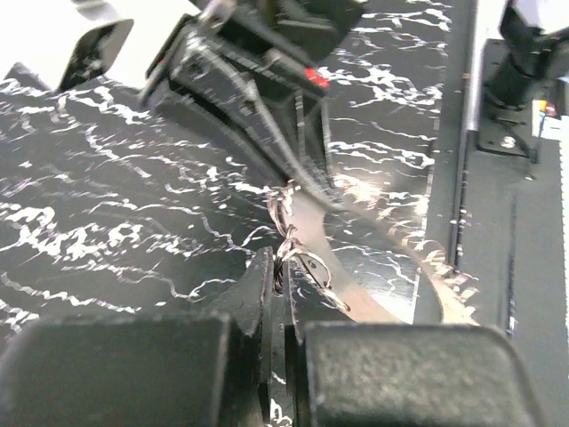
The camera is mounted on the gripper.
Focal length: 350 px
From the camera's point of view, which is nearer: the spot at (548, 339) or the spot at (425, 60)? spot at (548, 339)
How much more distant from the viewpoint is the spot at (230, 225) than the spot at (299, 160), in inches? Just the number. 9.8
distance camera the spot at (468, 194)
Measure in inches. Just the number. 17.3
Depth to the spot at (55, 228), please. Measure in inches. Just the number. 18.3
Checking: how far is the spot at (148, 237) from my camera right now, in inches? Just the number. 17.8
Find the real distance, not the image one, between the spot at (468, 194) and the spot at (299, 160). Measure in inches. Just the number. 13.0
